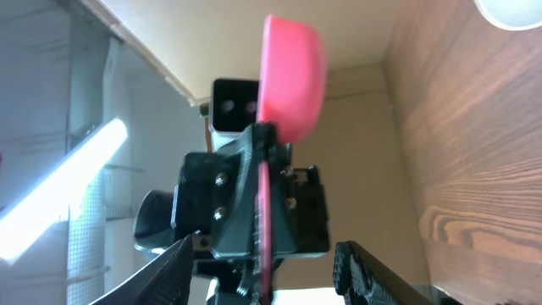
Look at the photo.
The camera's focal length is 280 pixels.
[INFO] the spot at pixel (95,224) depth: 204.5 centimetres.
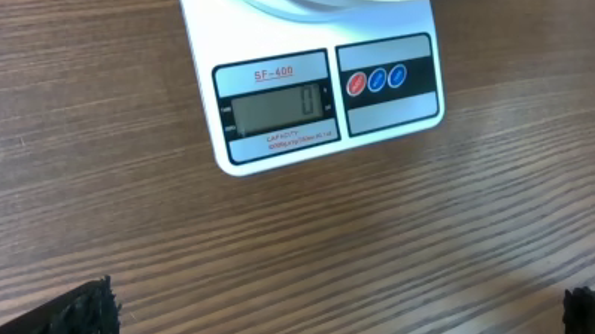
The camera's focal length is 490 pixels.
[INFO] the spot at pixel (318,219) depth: 30.6 centimetres.
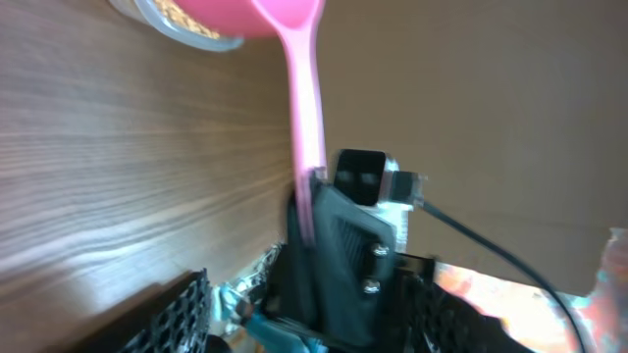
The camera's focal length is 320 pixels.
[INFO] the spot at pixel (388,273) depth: 17.4 centimetres.
